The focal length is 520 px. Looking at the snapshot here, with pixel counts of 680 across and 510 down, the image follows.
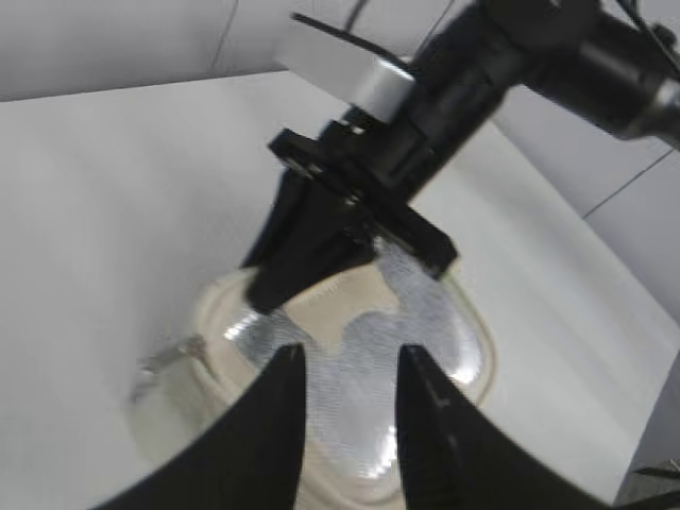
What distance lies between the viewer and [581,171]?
0.68 m

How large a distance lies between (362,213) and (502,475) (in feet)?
0.62

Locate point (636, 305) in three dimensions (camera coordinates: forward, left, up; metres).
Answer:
(0.644, -0.360, -0.080)

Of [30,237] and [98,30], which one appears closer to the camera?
[30,237]

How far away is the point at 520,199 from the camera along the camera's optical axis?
2.085 feet

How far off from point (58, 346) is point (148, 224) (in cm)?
10.8

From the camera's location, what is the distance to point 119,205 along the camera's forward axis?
0.39m

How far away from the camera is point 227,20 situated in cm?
52.3

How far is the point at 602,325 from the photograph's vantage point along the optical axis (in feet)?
1.95

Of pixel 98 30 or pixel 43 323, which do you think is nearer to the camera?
pixel 43 323

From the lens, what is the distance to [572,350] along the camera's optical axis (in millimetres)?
552

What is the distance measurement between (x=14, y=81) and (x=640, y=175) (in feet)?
2.17

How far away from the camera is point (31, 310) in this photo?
0.33 m

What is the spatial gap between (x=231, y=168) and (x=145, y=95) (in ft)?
0.31

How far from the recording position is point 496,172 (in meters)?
0.64

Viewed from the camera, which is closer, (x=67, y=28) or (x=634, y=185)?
(x=67, y=28)

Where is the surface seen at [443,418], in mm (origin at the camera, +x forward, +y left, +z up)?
(85, -16, -29)

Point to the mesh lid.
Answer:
(425, 330)
